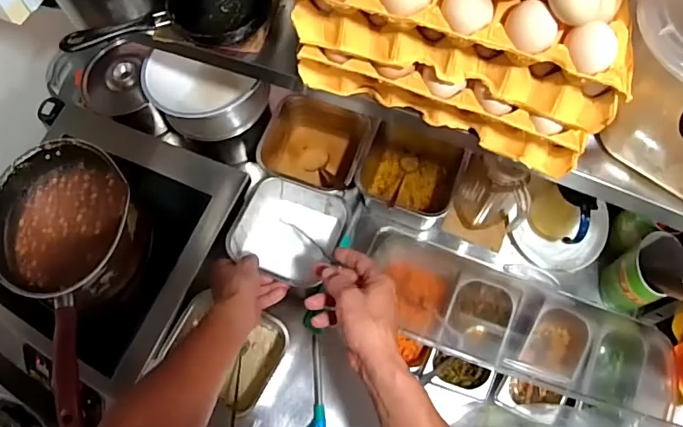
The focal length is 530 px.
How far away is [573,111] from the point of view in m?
0.418

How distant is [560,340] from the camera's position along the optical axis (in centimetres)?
79.3

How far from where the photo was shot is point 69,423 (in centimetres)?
51.9

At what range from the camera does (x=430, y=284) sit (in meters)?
0.791

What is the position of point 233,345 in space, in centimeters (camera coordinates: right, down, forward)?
(-11.7, 15.1, 58.3)

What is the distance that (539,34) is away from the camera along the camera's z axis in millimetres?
364

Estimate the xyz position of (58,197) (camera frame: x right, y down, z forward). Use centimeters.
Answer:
(-42.3, -1.7, 72.4)

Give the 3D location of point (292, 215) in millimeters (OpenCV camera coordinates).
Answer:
(-75, 3, 807)

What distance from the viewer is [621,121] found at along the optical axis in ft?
1.580

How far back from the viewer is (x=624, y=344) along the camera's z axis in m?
0.748

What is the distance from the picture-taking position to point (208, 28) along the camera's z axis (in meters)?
0.560

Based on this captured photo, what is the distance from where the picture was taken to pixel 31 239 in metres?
0.697
